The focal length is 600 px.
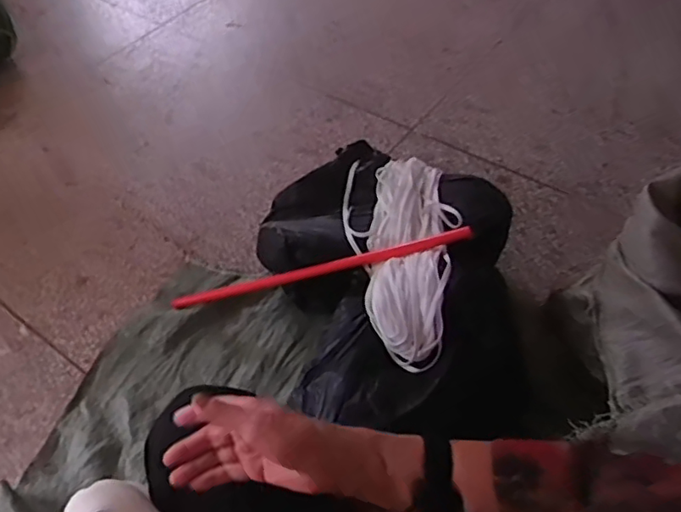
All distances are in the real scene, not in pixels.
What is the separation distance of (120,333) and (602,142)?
3.967 ft

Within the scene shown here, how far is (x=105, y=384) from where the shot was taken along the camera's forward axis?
1118mm

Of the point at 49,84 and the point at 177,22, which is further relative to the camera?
the point at 177,22

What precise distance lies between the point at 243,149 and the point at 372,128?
1.167 ft

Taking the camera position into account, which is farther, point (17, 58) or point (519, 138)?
point (17, 58)

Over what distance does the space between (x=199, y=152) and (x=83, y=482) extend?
2.948 ft

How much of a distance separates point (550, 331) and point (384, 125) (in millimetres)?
778

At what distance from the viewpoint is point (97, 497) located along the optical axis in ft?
1.746

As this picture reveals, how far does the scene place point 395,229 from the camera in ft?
3.552

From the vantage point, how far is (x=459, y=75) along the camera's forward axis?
1671 mm

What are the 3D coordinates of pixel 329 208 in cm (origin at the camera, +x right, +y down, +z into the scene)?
(-2.3, -9.8, 121.4)

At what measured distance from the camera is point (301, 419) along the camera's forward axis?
0.473 m

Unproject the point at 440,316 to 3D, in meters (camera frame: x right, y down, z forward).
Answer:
(0.155, 0.094, 0.928)

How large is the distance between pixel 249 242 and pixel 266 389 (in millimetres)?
377

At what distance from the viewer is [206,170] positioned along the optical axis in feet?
4.932

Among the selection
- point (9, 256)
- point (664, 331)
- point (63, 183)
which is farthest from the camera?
point (63, 183)

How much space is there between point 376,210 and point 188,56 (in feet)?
3.413

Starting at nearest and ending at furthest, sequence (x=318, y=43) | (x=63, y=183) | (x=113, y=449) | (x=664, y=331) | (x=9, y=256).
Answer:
(x=664, y=331)
(x=113, y=449)
(x=9, y=256)
(x=63, y=183)
(x=318, y=43)

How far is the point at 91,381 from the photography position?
112.5 centimetres

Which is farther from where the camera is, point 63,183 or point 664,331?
point 63,183

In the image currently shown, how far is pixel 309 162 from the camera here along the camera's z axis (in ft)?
5.002

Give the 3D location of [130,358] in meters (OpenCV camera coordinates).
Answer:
(-0.406, 0.199, 1.149)

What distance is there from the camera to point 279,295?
1.204 metres
